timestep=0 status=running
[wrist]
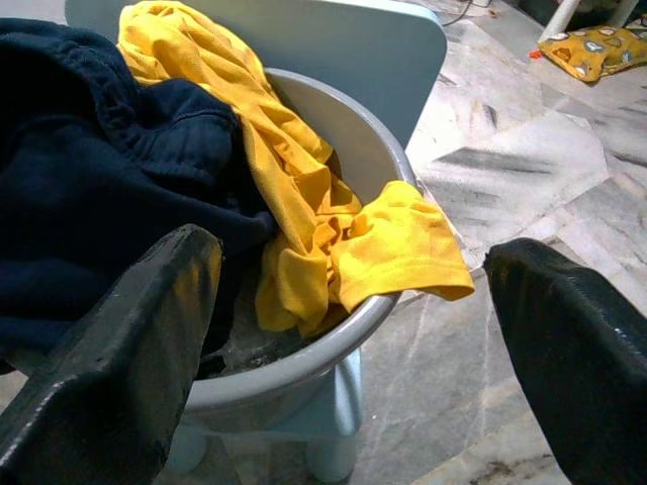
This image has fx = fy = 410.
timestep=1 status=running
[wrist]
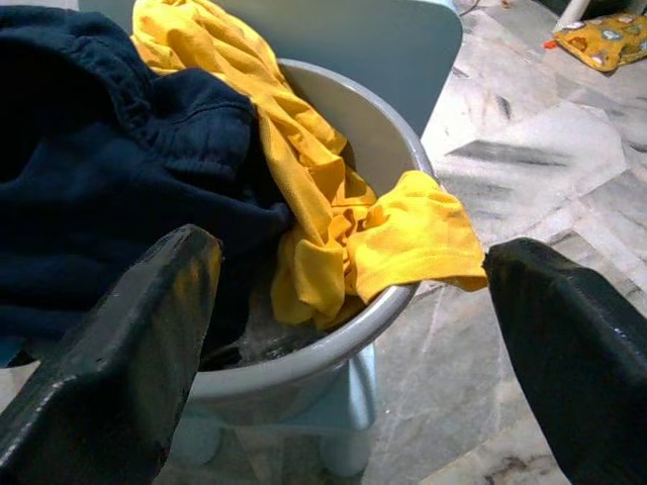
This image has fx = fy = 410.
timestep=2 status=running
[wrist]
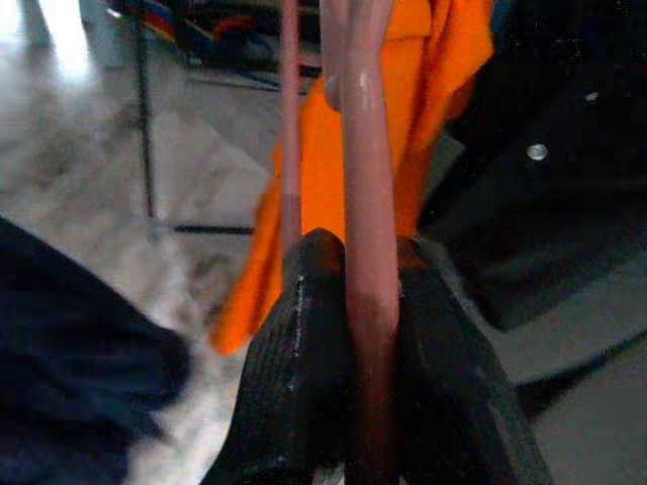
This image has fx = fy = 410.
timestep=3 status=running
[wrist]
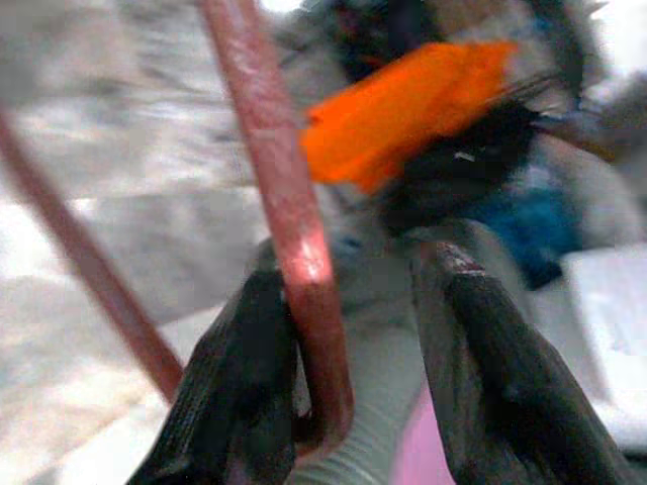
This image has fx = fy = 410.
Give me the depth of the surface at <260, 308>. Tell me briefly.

Looks like 6.9 cm.

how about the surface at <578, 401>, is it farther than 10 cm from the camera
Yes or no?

no

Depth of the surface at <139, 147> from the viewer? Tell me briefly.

Roughly 96.2 cm.

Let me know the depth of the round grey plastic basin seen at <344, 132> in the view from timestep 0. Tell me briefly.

Roughly 38.4 cm.

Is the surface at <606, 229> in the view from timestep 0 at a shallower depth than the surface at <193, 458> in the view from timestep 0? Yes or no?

no

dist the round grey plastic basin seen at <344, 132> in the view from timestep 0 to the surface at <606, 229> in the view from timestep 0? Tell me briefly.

The distance is about 97.8 cm.

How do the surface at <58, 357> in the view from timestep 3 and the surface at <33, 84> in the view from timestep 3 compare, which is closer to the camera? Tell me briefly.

The surface at <58, 357> in the view from timestep 3 is the nearer one.

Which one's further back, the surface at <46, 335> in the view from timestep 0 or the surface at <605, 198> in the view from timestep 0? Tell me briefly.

That's the surface at <605, 198> in the view from timestep 0.

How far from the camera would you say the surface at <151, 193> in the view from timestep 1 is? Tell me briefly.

That's 20.2 cm.

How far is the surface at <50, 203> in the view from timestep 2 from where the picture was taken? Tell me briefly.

It's roughly 91.2 cm from the lens.

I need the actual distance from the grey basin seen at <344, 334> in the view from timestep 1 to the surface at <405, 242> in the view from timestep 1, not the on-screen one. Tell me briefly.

About 7.2 cm.

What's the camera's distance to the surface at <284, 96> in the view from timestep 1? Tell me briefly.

It's roughly 34.0 cm from the lens.

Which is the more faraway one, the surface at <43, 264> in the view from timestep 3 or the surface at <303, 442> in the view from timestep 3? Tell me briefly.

It would be the surface at <43, 264> in the view from timestep 3.

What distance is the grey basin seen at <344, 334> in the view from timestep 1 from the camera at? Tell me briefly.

Somewhere near 23.2 cm.

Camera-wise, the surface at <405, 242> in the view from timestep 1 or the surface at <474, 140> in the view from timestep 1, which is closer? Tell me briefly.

Pretty sure it's the surface at <405, 242> in the view from timestep 1.

